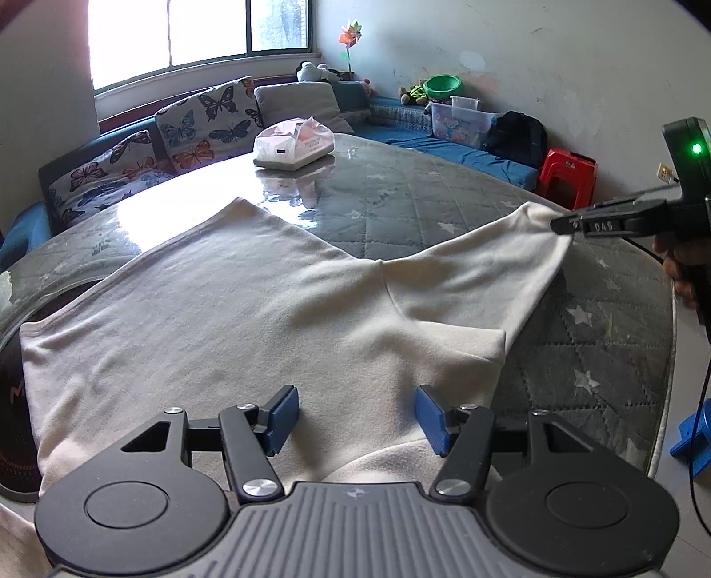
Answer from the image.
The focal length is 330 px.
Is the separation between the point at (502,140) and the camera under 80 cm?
nope
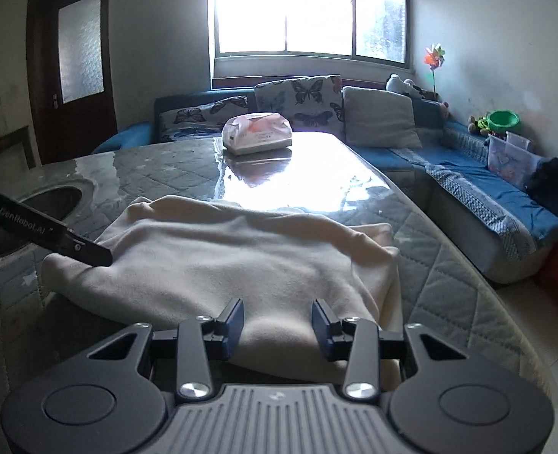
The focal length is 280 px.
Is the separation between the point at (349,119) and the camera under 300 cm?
yep
